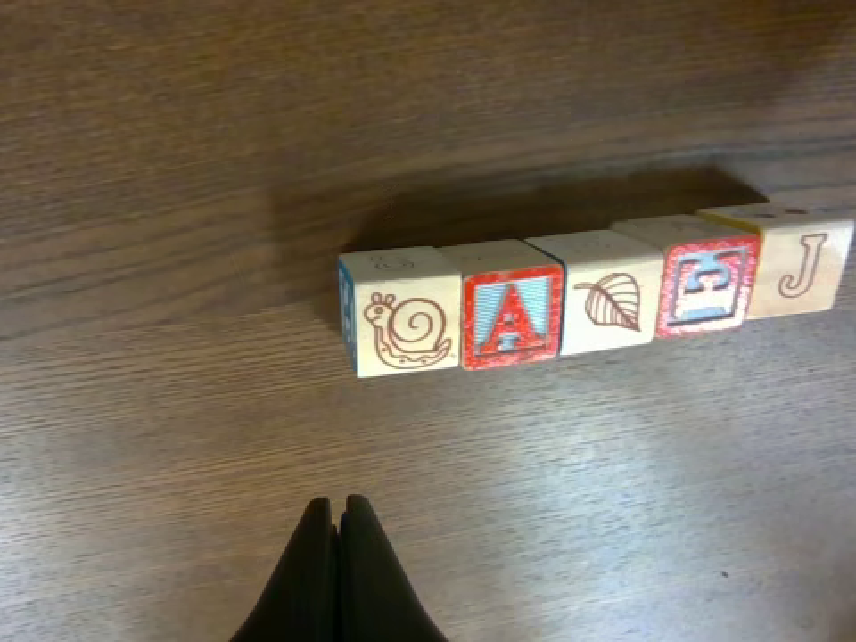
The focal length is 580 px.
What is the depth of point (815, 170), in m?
0.197
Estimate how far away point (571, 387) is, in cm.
21.6
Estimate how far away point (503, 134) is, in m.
0.177
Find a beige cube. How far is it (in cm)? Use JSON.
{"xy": [614, 266], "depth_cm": 16.5}
